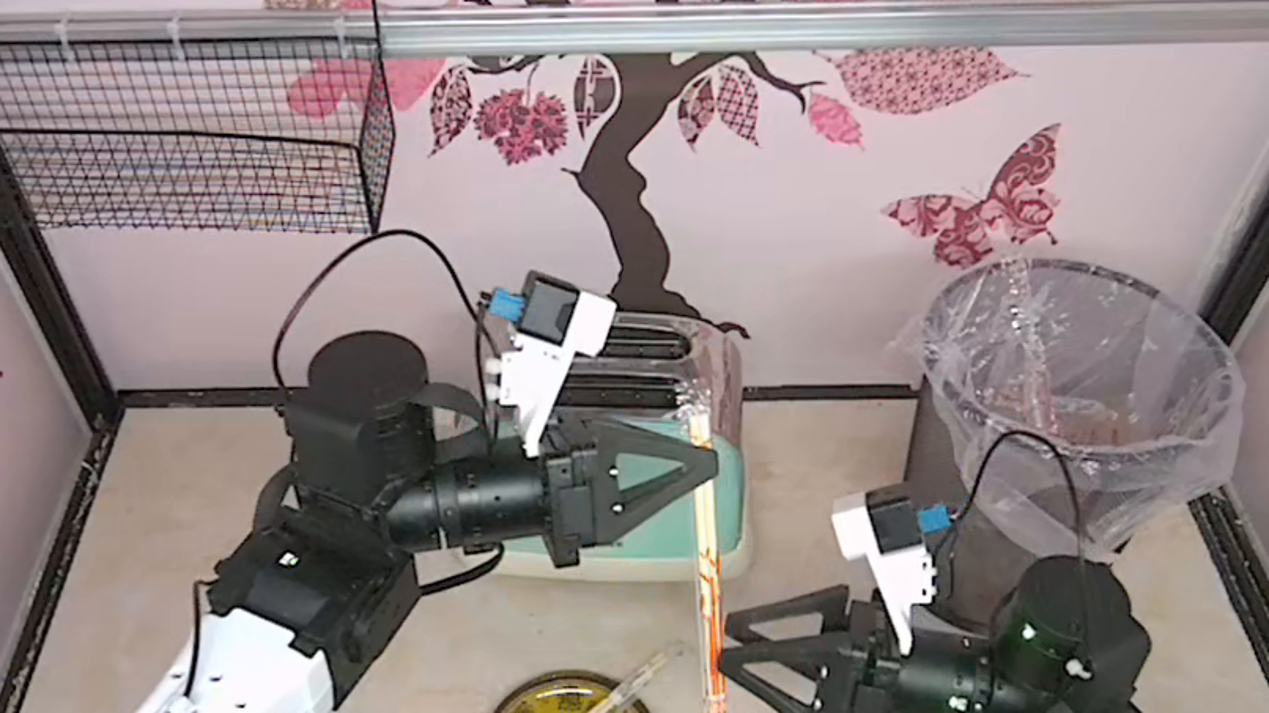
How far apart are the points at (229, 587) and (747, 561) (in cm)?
60.7
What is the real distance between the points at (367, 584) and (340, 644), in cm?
3.1
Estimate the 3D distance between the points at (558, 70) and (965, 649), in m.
0.623
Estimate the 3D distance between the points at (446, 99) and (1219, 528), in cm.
87.9
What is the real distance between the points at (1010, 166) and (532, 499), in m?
0.728
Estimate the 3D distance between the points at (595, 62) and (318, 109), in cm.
24.2
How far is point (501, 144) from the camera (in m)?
1.056
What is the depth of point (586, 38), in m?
0.950
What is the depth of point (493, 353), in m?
0.601
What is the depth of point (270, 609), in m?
0.536
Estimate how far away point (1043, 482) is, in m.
0.841
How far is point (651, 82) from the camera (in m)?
1.011
